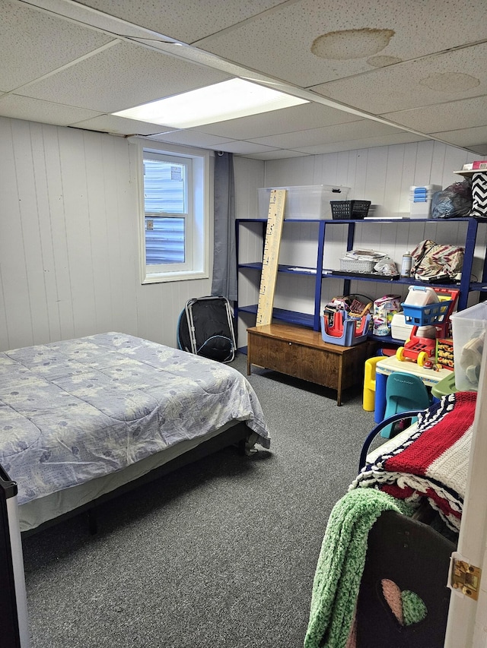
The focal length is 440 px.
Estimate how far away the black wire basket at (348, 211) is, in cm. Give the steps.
Edges: (330, 205), (370, 205)
Real span ≈ 36.2 cm
Span in pixels = 370 - 330 = 40 px
Distance from the camera = focal length * real span / span in pixels = 440 * 36.2 / 40 = 398.2 cm
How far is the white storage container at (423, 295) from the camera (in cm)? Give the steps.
Edges: (406, 297), (438, 299)
Real span ≈ 23.1 cm
Span in pixels = sqrt((438 - 406)^2 + (299 - 297)^2) = 32 px
Distance from the camera = focal length * real span / span in pixels = 440 * 23.1 / 32 = 317.6 cm
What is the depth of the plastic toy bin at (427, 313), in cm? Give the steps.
Edges: (401, 305), (452, 302)
Real span ≈ 35.6 cm
Span in pixels = sqrt((452 - 401)^2 + (305 - 302)^2) = 51 px
Distance from the camera = focal length * real span / span in pixels = 440 * 35.6 / 51 = 307.1 cm
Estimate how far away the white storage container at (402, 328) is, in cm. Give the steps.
Edges: (402, 312), (402, 341)
Real span ≈ 24.0 cm
Span in pixels = 341 - 312 = 29 px
Distance from the camera = focal length * real span / span in pixels = 440 * 24.0 / 29 = 364.1 cm
